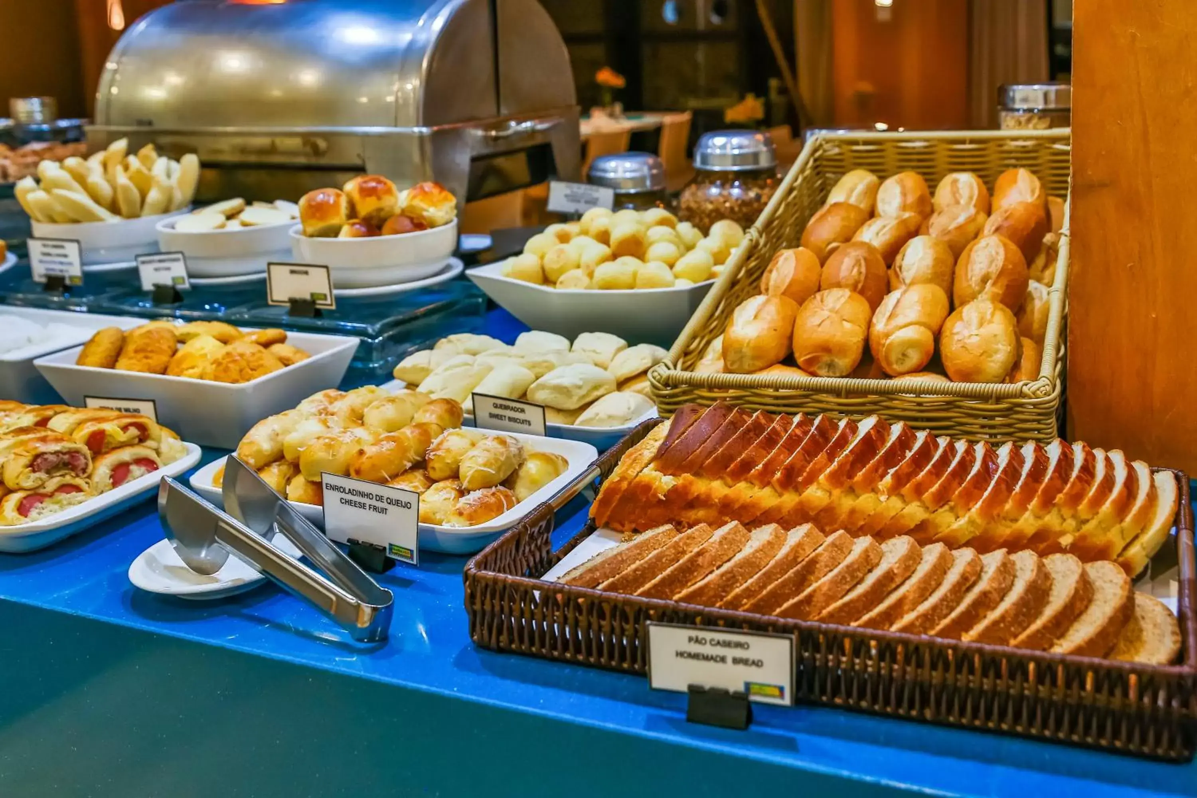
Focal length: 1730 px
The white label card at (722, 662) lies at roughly 115 centimeters from the camera.
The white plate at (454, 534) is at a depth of 137 centimeters.
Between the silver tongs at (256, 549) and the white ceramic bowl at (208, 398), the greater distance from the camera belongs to the white ceramic bowl.
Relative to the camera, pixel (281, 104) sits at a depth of 224 centimeters.
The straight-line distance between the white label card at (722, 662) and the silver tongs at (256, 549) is 37 centimeters.
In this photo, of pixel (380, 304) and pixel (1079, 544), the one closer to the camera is pixel (1079, 544).
